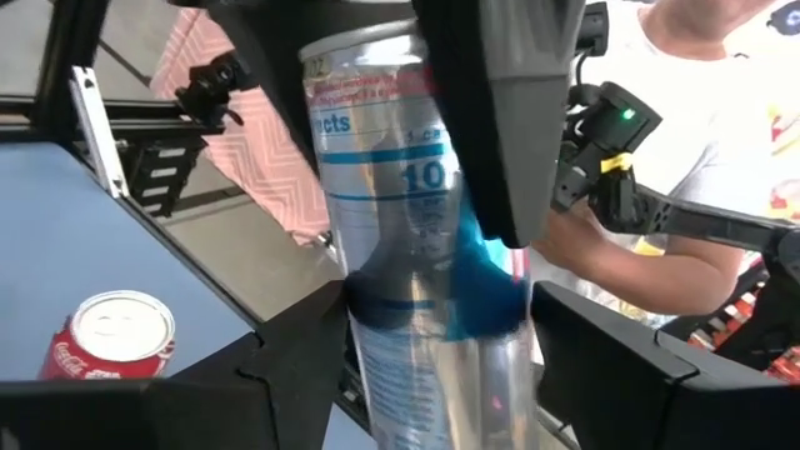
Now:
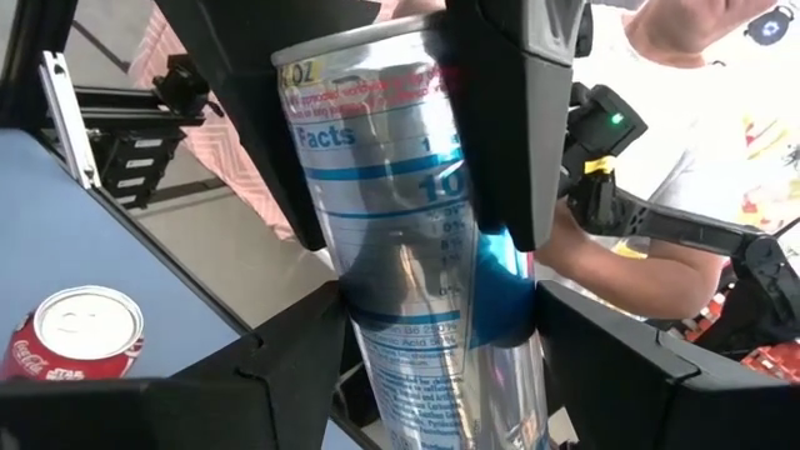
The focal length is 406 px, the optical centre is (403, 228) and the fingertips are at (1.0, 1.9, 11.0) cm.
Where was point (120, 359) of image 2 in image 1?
[153, 361]
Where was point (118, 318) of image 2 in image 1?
[150, 321]
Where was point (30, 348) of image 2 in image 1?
[70, 350]
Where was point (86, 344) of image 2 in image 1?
[122, 346]
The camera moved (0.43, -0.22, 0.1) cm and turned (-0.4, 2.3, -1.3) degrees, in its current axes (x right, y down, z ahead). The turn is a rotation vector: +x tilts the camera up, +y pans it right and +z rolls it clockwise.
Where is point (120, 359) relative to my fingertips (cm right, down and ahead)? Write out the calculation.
Same point in image 1: (153, 361)
Lens distortion: small
Corrected for the turn = (153, 361) rotated by (0.4, -2.3, 1.3) degrees = (128, 355)
Shift in x = 128 - 120 = 8 px, too small to triangulate
Depth by eye ≈ 25.1 cm
Right of the camera ≈ -17.7 cm
Down from the camera ≈ 8.2 cm
Offset = (right, down, depth) - fingertips = (-17.7, 8.2, 25.1) - (1.0, 1.9, 11.0) = (-18.7, 6.3, 14.1) cm
Between the fingers? no
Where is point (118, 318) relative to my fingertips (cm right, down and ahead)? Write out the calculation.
Same point in image 1: (150, 321)
Lens distortion: small
Corrected for the turn = (150, 321) rotated by (0.4, -2.3, 1.3) degrees = (125, 314)
Shift in x = 125 - 118 = 7 px, too small to triangulate
Depth by eye ≈ 25.9 cm
Right of the camera ≈ -18.5 cm
Down from the camera ≈ 5.8 cm
Offset = (right, down, depth) - fingertips = (-18.5, 5.8, 25.9) - (1.0, 1.9, 11.0) = (-19.5, 3.9, 14.9) cm
Between the fingers? no
